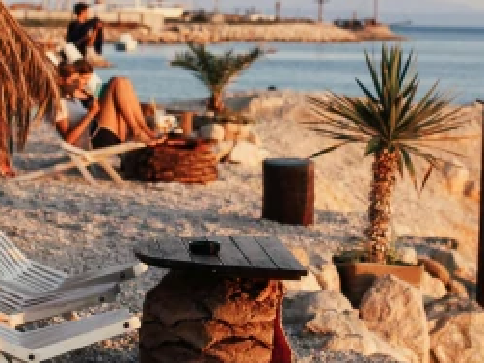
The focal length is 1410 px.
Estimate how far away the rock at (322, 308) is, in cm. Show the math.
Endpoints: (282, 313), (356, 314)
Physical size ~ 38.7 cm
Apparent size = sqrt((356 - 282)**2 + (314 - 313)**2) = 74 px
Depth = focal length * physical size / apparent size = 1410 * 38.7 / 74 = 737.4 cm
